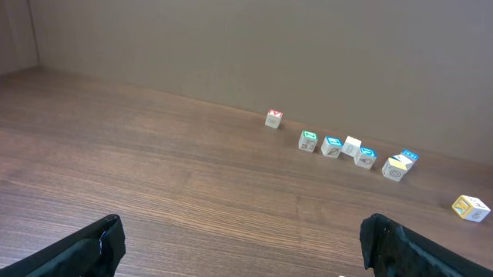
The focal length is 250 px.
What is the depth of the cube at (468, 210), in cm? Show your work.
Physical size ≈ 4.3 cm
Edge pixels: (462, 217), (479, 199)
Apparent size = √((479 - 462)² + (217 - 199)²) = 25 px
Distance from the camera = focal length · physical size / apparent size = 250 · 4.3 / 25 = 43.0 cm
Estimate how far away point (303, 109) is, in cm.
61.8
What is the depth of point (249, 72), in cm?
58.5
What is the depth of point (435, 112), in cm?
59.5
